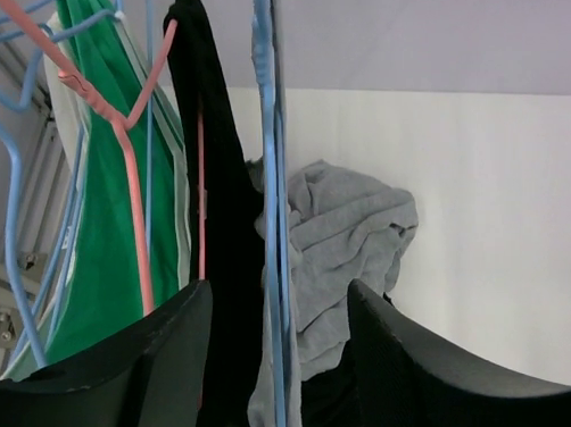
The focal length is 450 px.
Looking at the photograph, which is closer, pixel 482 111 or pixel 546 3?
pixel 546 3

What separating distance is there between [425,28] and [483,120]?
0.556 ft

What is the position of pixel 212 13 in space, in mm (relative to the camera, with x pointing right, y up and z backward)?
(-95, 259, -580)

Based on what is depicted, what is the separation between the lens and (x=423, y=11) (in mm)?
562

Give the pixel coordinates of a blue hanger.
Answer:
[265, 130]

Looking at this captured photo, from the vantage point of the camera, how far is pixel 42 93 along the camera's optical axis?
2.348ft

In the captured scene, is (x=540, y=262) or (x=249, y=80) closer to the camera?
(x=540, y=262)

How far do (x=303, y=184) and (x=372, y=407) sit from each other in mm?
454

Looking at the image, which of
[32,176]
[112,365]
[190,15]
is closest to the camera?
[112,365]

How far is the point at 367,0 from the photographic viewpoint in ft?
1.809

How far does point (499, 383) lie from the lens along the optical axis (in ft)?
0.208

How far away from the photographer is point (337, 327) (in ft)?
1.468

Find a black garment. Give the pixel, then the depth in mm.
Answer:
(215, 187), 325 mm

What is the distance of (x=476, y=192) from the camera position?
615 millimetres

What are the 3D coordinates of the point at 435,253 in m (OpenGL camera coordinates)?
(0.193, -0.053, -0.578)

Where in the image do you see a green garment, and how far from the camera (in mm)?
[108,187], 316 mm

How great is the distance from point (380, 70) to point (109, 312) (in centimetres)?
51.7

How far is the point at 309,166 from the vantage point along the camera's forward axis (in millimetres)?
609

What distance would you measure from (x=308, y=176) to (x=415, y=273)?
0.184m

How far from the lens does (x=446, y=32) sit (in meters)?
0.587
